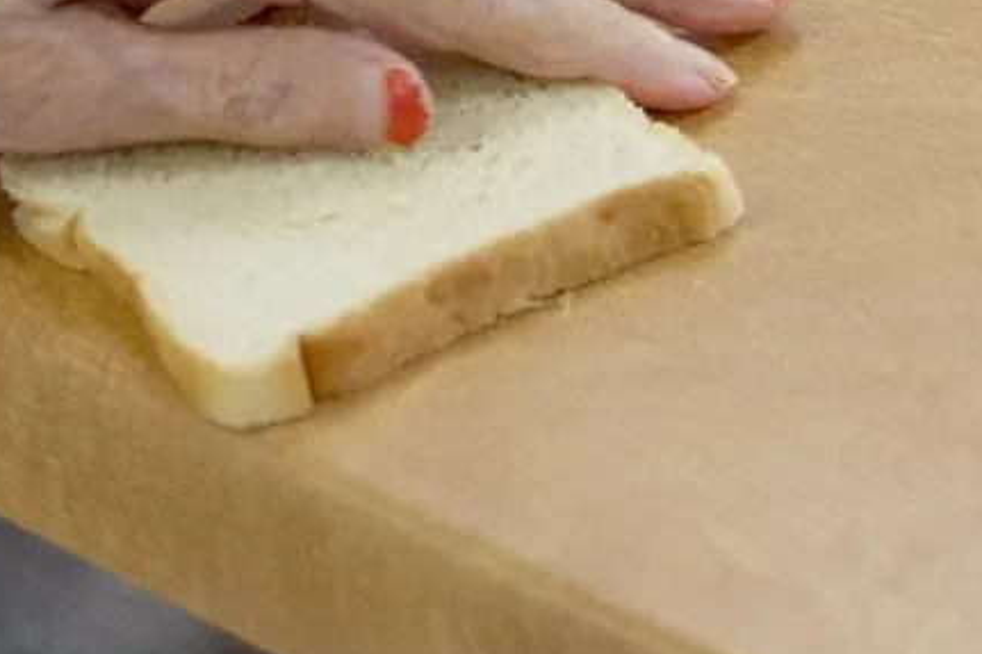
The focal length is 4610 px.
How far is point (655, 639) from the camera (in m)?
0.65
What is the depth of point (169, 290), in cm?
71.7
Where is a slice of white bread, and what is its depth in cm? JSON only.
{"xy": [372, 238], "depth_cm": 72.2}
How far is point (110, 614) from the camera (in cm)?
94.1
